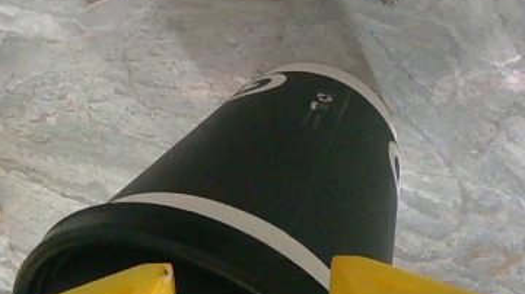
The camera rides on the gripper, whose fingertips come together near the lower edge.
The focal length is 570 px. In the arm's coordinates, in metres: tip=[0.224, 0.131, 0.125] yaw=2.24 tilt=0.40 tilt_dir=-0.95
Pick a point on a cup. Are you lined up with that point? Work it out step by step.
Cup: at (274, 173)
Going straight down, the gripper lands at: (381, 45)
Offset right in the picture ~ -0.011 m
Offset up in the picture ~ -0.006 m
Picture right, in the arm's axes = (cos(yaw), sin(yaw)) = (cos(2.24), sin(2.24)) = (-0.620, 0.784)
Picture up, in the arm's axes = (-sin(yaw), cos(yaw)) = (-0.784, -0.620)
Move = offset right * picture right + offset up * picture up = -0.011 * (-0.620, 0.784) + (-0.006) * (-0.784, -0.620) = (0.012, -0.005) m
New position = tip + move = (0.224, 0.131) + (0.012, -0.005) = (0.236, 0.126) m
Length of the move = sqrt(0.012**2 + (-0.005)**2) = 0.013 m
Lined up (within 0.02 m)? 0.013 < 0.02, so yes
